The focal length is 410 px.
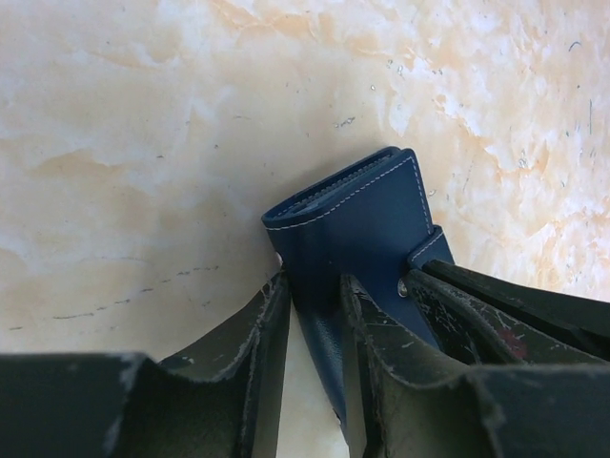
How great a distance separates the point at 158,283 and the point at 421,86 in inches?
5.63

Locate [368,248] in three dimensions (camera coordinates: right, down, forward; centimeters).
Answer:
(2.4, 0.7, 15.3)

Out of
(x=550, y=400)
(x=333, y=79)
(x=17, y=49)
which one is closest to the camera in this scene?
(x=550, y=400)

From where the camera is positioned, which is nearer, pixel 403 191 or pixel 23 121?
pixel 23 121

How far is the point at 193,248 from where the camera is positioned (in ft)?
0.437

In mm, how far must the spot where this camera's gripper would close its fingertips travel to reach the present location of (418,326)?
55

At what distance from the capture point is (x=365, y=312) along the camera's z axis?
0.341 ft

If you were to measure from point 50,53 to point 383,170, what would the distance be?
0.109 meters

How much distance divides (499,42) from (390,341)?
0.207 metres

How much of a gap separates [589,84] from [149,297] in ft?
1.071

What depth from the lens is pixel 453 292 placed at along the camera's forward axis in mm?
136

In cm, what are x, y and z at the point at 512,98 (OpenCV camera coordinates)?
(11.9, -7.5, 23.4)

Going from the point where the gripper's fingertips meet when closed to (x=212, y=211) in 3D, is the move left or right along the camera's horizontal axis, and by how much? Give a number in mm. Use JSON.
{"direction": "left", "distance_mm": 32}

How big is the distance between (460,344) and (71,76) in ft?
0.471

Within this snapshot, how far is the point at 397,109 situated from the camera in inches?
7.14

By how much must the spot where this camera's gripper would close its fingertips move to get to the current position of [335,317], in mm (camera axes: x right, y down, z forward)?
(9, 12, -1)

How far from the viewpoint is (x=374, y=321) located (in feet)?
0.320

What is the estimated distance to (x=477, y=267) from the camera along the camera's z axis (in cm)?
22.8

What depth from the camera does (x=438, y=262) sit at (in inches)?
6.17

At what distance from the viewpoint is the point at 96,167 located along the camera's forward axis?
0.115 m

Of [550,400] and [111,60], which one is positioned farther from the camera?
[111,60]

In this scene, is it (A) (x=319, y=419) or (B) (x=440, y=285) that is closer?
(B) (x=440, y=285)

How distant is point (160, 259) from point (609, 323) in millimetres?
124

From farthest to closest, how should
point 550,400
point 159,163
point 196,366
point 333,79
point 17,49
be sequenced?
point 333,79 → point 159,163 → point 17,49 → point 196,366 → point 550,400

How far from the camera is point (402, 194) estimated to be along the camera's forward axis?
0.161 m

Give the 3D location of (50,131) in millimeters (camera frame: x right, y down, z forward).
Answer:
(-67, -26, 108)

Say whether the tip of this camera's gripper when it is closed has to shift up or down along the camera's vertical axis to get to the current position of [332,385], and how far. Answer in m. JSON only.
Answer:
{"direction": "down", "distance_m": 0.040}
